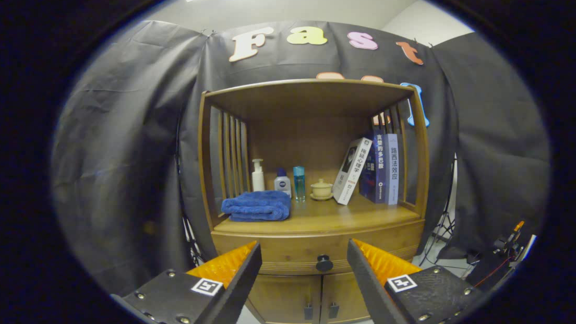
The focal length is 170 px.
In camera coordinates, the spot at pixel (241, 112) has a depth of 0.552 m.
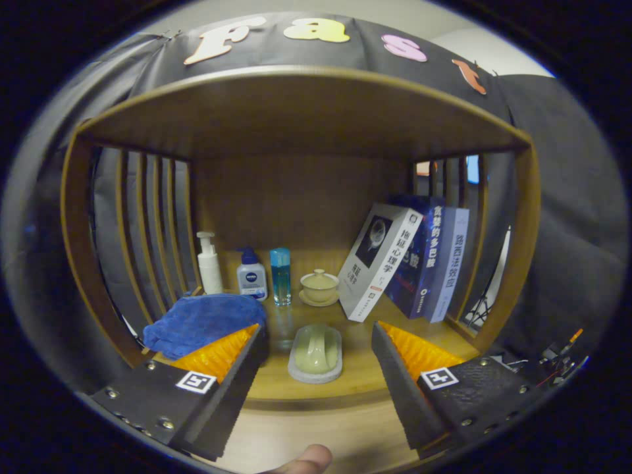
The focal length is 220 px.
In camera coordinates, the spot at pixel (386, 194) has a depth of 0.501 m.
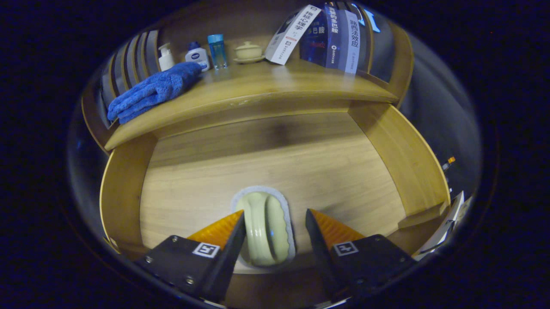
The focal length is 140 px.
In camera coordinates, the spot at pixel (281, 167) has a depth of 0.212 m.
